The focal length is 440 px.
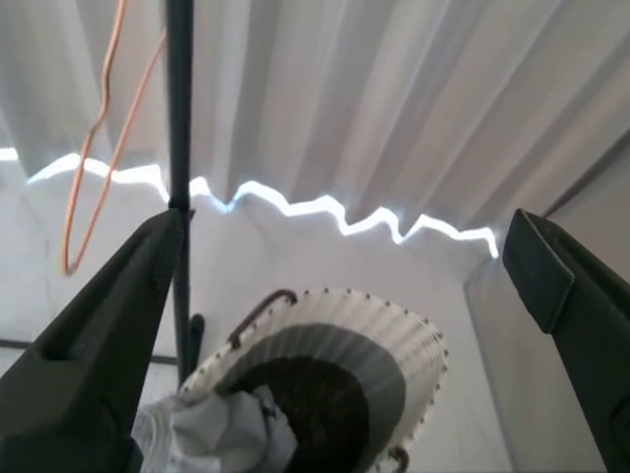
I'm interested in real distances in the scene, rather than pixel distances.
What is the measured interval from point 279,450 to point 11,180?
3.569 feet

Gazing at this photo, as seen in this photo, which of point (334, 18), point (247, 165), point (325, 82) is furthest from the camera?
point (247, 165)

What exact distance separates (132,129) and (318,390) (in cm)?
88.1

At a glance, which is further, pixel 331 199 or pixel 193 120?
pixel 331 199

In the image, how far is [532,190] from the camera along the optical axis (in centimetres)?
137.9

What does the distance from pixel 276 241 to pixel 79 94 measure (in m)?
0.68

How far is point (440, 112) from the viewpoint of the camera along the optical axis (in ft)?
3.71

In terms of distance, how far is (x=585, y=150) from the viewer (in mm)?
1216

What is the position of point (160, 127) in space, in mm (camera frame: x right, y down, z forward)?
(-423, -301, 1202)

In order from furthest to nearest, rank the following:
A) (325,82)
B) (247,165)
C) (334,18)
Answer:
(247,165)
(325,82)
(334,18)

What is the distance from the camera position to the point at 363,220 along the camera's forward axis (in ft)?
4.89

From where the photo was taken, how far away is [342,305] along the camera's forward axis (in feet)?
2.76

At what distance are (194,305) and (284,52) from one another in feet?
2.29

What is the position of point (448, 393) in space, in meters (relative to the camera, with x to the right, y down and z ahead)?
(0.380, 0.446, 1.246)

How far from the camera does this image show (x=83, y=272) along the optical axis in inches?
46.38

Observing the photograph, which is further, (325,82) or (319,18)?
(325,82)

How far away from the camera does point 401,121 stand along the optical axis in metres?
1.15

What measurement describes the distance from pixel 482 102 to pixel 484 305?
24.77 inches

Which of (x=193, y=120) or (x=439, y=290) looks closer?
(x=193, y=120)

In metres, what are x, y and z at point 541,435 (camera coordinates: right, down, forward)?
(0.564, 0.497, 1.089)

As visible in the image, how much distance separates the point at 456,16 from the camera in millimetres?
924

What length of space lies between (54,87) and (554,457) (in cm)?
156.2

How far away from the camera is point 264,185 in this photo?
4.678 feet
